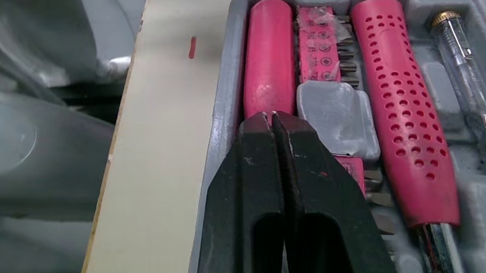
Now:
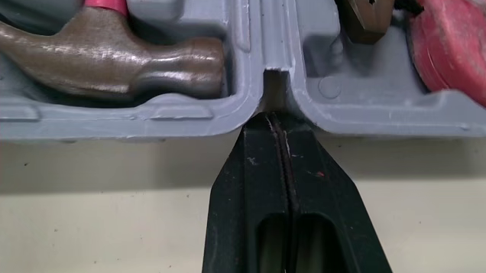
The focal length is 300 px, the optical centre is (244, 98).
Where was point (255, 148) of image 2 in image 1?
on the gripper
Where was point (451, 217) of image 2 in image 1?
out of view
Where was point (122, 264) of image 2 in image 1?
out of view
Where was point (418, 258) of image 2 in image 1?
out of view
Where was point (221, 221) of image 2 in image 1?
on the gripper
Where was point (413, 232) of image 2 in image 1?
out of view
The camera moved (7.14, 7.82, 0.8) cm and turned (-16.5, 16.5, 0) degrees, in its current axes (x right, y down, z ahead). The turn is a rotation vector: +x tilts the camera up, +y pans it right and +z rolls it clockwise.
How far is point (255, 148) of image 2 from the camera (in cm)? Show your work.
Same point in image 1: it moves with the camera, so can't triangulate
Estimated depth ≈ 7.3 cm
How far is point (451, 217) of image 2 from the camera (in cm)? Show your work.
Same point in image 1: out of view, so can't triangulate
Estimated depth ≈ 9.5 cm
